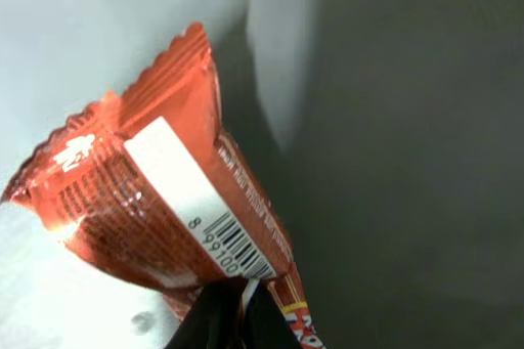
If a robot sorting these two by position mixed up its rule and ordered them right-to-left instead of left-to-right, which comes first, the barcode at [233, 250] or the long red packet at [136, 183]? The barcode.
If you pan a magnifier downward starting at the photo's top edge, which of the barcode or the long red packet at [136, 183] does it pass over first? The long red packet.
After trading the spots of the long red packet at [136, 183] and the barcode, which way would the barcode have moved in the picture, left or right? Left.
